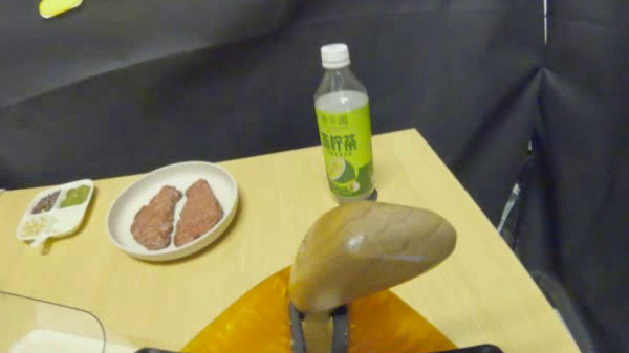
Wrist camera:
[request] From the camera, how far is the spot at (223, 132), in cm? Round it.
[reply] 69
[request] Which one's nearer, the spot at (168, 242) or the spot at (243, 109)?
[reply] spot at (168, 242)
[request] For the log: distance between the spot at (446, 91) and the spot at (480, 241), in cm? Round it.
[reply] 45
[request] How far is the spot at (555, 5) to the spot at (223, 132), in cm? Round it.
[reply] 81
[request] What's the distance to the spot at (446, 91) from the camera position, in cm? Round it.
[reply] 66
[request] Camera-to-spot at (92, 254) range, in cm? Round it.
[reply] 40
